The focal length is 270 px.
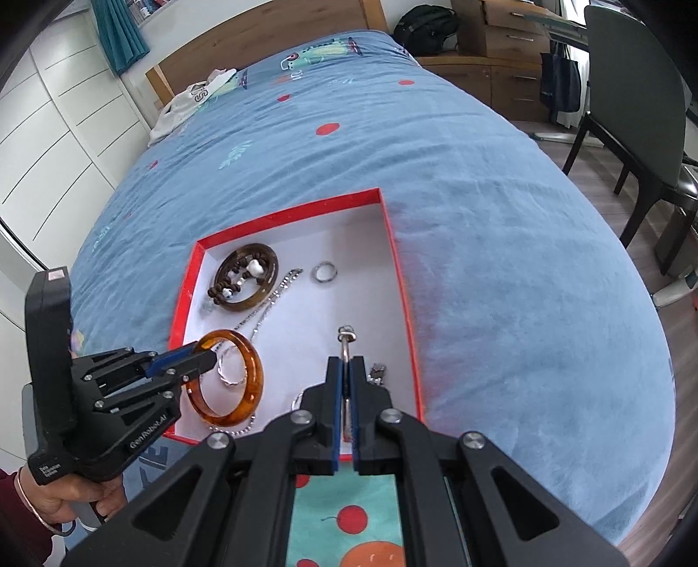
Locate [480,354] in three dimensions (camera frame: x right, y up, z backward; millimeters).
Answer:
(92, -41, -162)

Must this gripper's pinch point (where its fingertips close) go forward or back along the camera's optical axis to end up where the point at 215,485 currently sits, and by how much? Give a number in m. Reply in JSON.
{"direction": "back", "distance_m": 0.082}

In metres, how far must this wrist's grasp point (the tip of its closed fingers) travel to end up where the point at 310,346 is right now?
0.083

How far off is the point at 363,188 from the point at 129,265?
423 millimetres

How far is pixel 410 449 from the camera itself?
6.3cm

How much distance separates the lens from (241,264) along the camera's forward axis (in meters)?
0.266

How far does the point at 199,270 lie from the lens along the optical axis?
25.9cm

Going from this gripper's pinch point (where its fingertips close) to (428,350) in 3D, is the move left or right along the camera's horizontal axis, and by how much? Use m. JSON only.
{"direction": "right", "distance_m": 0.057}

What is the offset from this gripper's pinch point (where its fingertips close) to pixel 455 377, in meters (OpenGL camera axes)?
(0.072, -0.019, -0.032)

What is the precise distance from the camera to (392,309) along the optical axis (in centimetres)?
20.3

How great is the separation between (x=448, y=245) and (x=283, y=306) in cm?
15.2

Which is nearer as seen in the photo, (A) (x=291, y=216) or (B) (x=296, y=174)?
(A) (x=291, y=216)

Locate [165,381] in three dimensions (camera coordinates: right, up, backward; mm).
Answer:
(-121, -59, -144)

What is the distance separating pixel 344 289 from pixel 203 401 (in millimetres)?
152

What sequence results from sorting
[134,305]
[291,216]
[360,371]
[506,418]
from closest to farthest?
[360,371] < [506,418] < [291,216] < [134,305]

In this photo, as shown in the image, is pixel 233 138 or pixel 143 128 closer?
pixel 233 138

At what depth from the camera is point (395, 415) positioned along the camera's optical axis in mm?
78

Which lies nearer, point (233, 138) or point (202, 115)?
point (233, 138)

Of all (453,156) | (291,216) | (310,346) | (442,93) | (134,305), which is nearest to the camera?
(310,346)

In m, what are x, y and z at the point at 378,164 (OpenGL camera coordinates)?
(0.041, 0.157, -0.297)

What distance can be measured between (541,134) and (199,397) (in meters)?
1.772

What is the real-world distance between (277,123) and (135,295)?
45.5 cm

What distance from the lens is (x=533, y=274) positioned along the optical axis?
17.6cm

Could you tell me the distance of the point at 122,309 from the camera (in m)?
0.313

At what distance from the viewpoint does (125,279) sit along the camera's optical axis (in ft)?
1.145

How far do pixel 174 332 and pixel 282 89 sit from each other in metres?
0.891

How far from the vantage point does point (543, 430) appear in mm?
120
